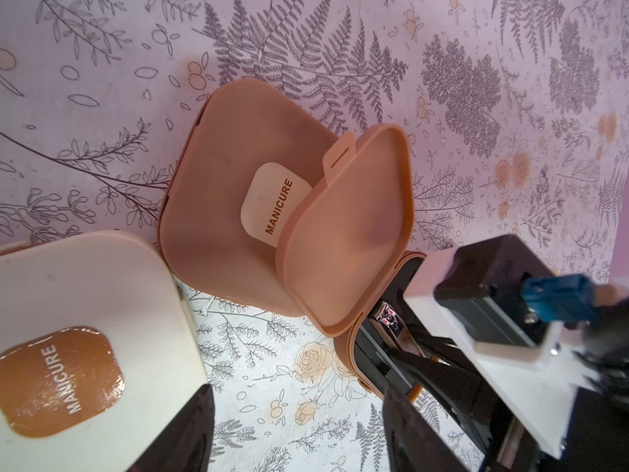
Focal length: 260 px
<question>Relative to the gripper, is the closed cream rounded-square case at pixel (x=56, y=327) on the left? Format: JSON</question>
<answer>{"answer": true}</answer>
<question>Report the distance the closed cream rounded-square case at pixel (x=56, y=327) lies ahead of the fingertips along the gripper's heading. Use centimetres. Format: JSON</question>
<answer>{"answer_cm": 1.9}</answer>
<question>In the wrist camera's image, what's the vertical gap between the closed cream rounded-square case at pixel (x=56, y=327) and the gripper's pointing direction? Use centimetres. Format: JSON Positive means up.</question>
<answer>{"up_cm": 1.1}</answer>
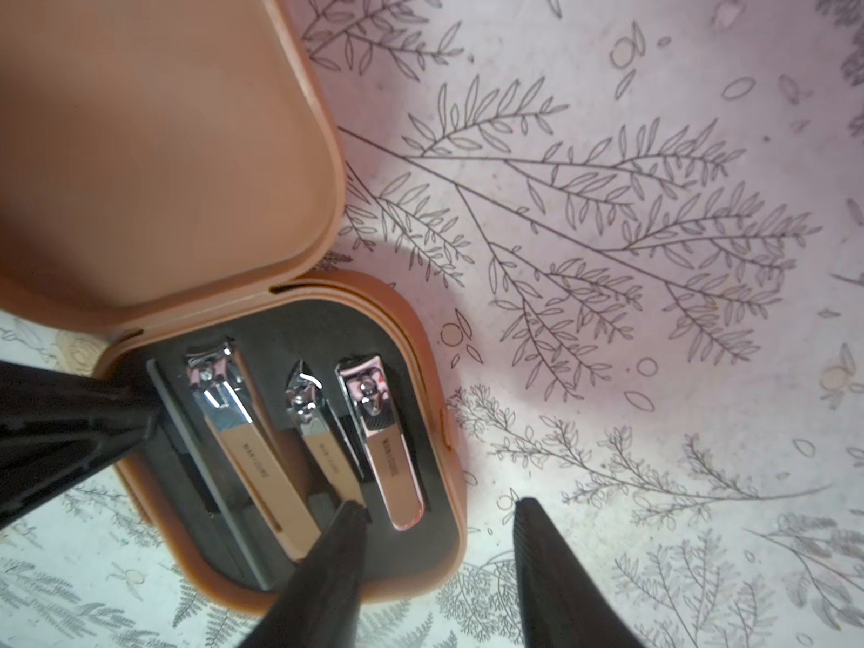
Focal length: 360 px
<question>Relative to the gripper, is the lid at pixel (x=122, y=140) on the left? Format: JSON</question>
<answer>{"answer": true}</answer>
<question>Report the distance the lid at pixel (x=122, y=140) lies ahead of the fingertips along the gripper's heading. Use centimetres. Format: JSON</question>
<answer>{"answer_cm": 3.1}</answer>
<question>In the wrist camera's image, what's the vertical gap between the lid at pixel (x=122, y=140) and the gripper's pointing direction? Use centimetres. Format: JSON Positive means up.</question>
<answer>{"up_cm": 8.5}</answer>
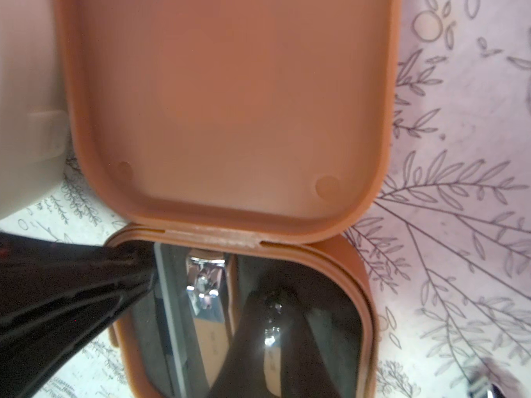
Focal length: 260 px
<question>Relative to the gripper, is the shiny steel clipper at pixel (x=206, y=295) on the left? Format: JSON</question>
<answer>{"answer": true}</answer>
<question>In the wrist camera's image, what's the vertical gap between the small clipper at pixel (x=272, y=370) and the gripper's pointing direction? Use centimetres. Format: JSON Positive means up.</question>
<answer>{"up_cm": -3.4}</answer>
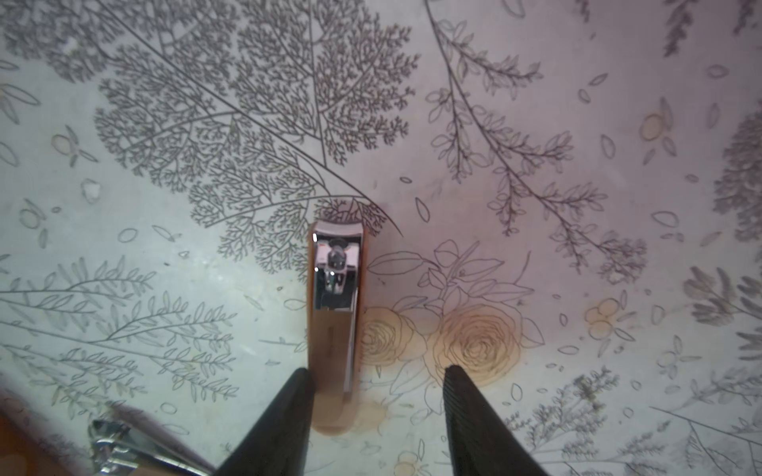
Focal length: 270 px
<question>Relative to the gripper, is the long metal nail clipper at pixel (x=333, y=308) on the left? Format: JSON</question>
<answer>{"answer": true}</answer>
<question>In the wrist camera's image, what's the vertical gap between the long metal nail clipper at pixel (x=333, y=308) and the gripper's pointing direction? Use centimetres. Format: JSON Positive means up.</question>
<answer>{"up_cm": 3.0}</answer>
